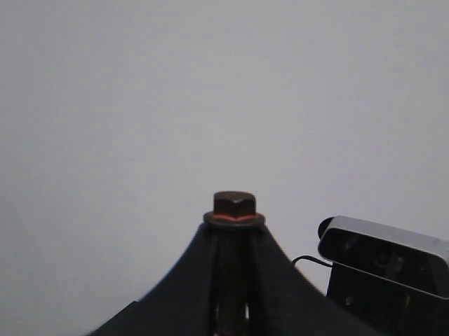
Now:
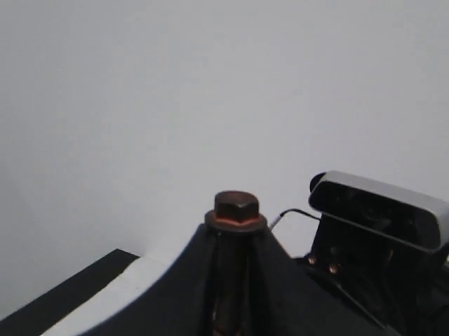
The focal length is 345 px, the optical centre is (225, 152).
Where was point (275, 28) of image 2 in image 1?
[269, 72]
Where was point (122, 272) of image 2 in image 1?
hidden
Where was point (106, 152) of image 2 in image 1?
[118, 204]
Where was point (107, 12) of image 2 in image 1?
[111, 72]
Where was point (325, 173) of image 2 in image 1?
moved
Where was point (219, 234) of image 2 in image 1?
on the gripper
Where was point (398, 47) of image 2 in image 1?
[389, 80]
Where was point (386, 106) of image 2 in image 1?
[386, 137]
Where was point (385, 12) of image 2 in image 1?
[372, 48]
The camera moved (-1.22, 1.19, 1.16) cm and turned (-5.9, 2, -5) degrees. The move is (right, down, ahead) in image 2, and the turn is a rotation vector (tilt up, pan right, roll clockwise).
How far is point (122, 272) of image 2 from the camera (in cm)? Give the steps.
In image 1: hidden, so can't triangulate
Depth ~ 72.4 cm
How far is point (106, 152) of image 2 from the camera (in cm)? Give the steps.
In image 1: (118, 204)
Lens distortion: small
Corrected for the turn = (118, 204) rotated by (5.9, -2, 5) degrees = (103, 158)
Disparity in y = 158 - 152 = 6 px, too small to triangulate
Depth ~ 74.1 cm
